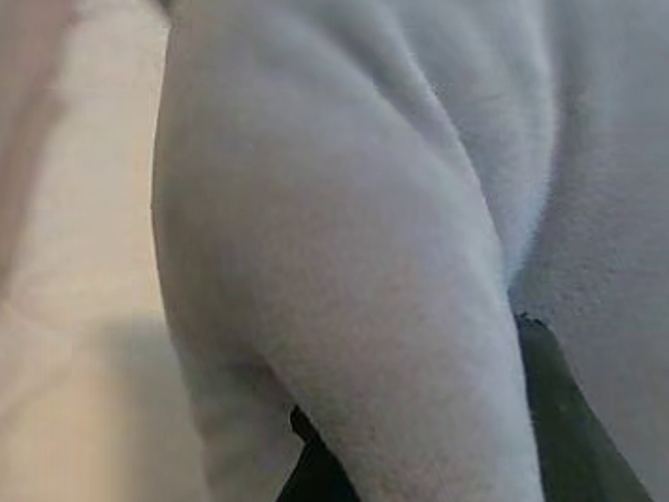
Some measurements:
- What distance separates point <436, 221> from point <355, 216>? Answer in centimetres. Digits only.
= 0.8
- What distance separates point <573, 42> from point <402, 472>? Answer in centimetres. Digits only.
= 7.5
- What distance separates point <455, 406> from point <570, 378>? Answer in centimetres. Digits only.
= 1.5
- How far is point <402, 472> from me, looking through this camera? Answer in centimetres. Digits only.
= 5.9
- How far does the camera sit from point <436, 221>? Answer in centimetres. Digits only.
= 7.2
- For this image, determine the depth of point <570, 378>. Answer in centimetres. Digits only.
= 6.9
- camera to point <21, 357> distance pls
Answer in centimetres. Digits only.
= 43.3
